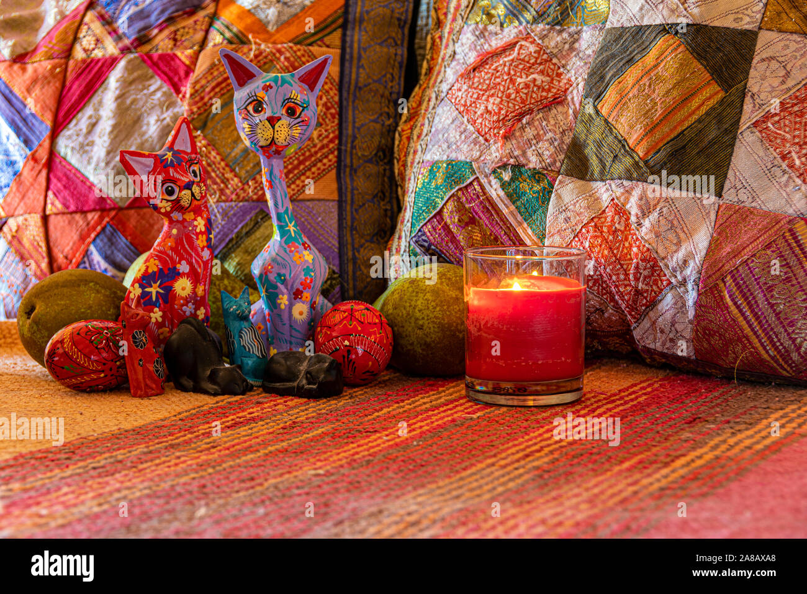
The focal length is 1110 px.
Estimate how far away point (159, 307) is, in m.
0.69
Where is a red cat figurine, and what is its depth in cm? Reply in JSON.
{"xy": [180, 233], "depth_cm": 69.9}
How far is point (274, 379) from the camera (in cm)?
68.1
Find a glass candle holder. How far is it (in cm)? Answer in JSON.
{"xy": [524, 325], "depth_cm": 64.5}
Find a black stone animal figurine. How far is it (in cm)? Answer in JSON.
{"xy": [201, 361], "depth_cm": 68.4}
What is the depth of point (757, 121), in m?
0.66
